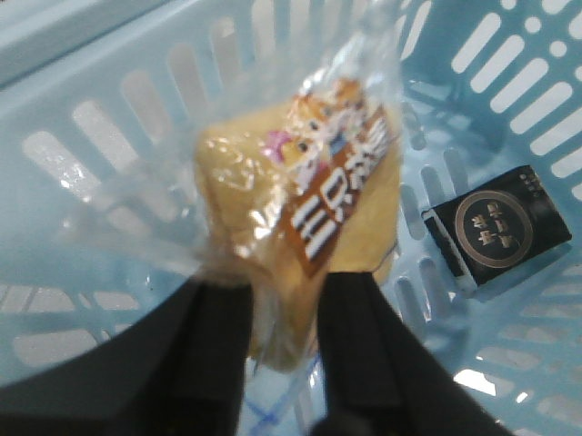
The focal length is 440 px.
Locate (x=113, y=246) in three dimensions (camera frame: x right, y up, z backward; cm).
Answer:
(-9.0, -2.5, -22.5)

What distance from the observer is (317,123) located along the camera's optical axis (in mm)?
118

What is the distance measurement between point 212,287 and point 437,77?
0.912 feet

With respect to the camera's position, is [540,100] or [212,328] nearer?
[212,328]

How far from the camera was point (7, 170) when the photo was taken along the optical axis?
0.483 ft

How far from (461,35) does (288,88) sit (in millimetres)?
147

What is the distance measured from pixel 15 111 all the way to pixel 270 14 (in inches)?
3.95

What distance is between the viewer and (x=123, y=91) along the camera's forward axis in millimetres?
162

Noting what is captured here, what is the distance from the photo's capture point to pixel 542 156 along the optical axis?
0.962 feet

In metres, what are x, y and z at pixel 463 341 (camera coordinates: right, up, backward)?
(0.107, -0.090, -0.279)

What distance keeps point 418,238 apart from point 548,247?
0.249ft

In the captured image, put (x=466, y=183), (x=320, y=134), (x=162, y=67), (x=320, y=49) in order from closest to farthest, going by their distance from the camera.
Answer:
(x=320, y=134)
(x=162, y=67)
(x=320, y=49)
(x=466, y=183)

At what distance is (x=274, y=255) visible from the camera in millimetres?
99

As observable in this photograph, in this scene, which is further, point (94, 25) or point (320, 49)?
point (320, 49)

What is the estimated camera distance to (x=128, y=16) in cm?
14.2

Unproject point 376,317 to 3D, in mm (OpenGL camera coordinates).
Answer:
(18, -25, -93)

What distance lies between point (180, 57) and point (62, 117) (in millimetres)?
47

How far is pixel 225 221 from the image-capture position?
0.333 feet

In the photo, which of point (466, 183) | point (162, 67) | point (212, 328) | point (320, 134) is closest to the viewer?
point (212, 328)

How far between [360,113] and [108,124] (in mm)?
98

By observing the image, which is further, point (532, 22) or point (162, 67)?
point (532, 22)

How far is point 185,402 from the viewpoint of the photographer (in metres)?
0.074

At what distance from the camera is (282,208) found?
0.338 ft
